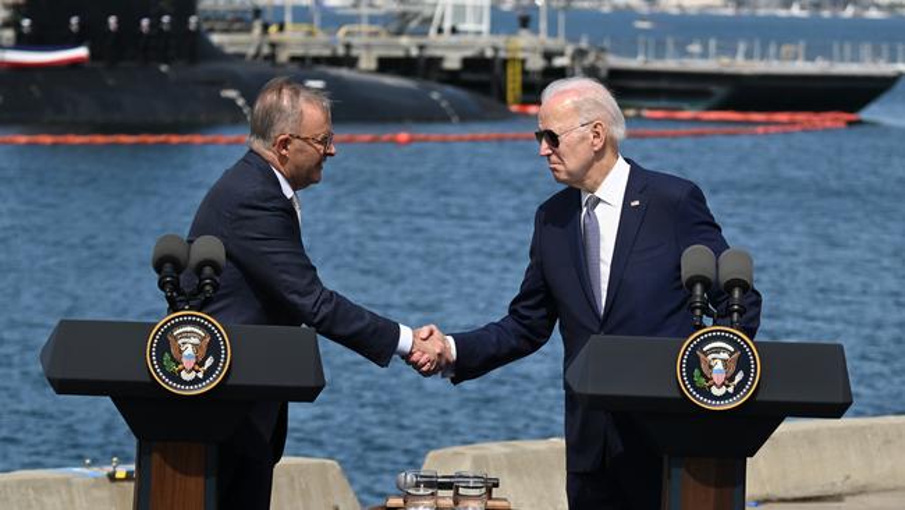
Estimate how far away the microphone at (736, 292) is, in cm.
1317.2
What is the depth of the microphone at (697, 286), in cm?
1339.8
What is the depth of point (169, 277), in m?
13.37
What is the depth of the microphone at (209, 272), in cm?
1350.8
